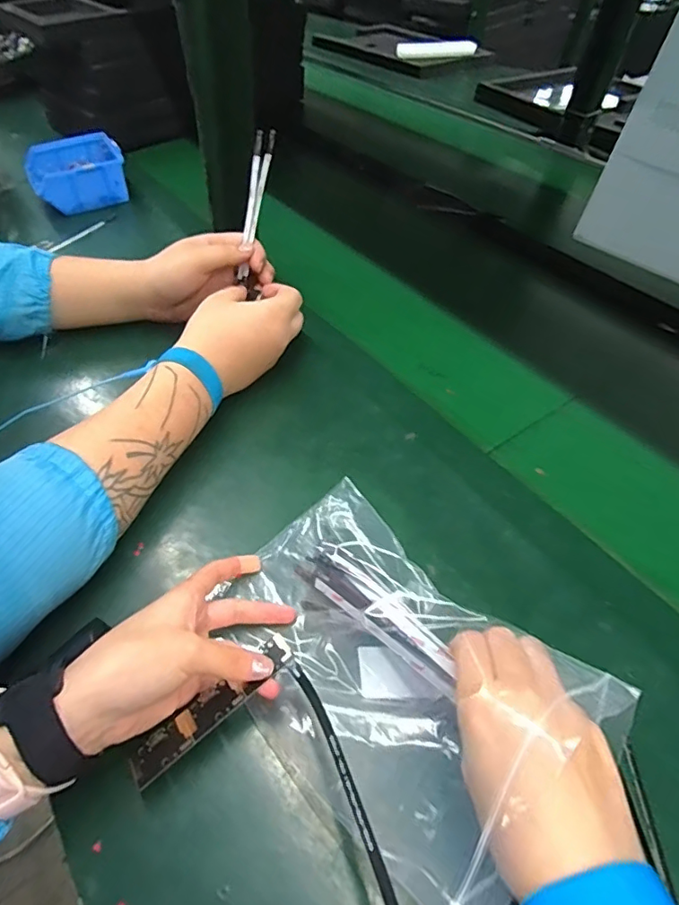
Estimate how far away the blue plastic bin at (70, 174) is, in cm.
93.2
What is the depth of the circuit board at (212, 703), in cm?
30.6
